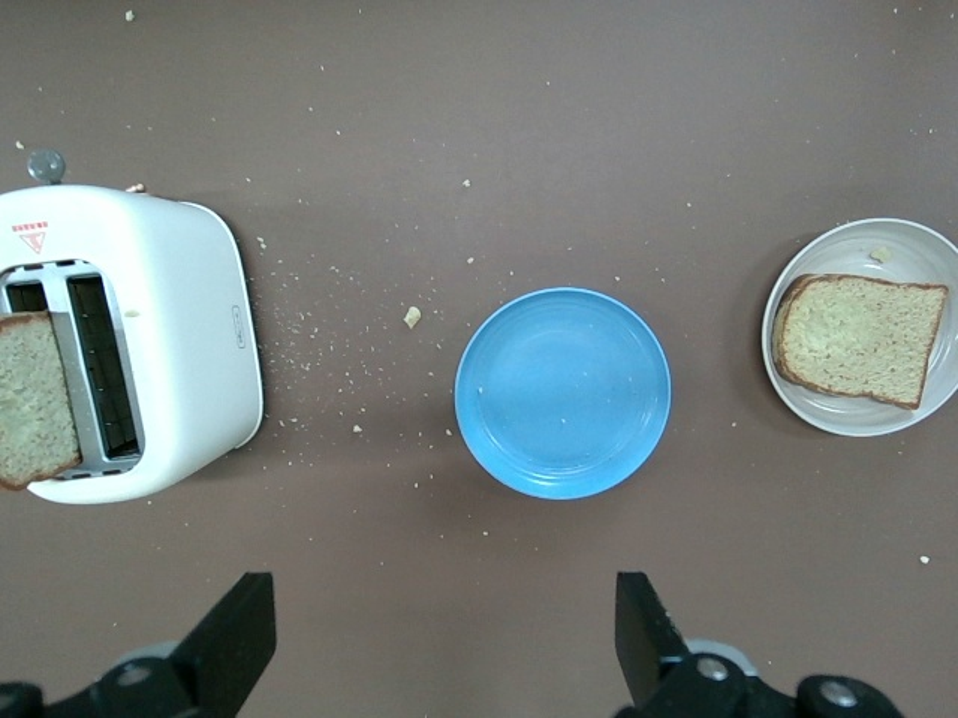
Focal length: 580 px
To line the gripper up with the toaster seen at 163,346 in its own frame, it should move 21.0 cm to the left and 5.5 cm up.
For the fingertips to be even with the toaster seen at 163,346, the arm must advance 23.6 cm.
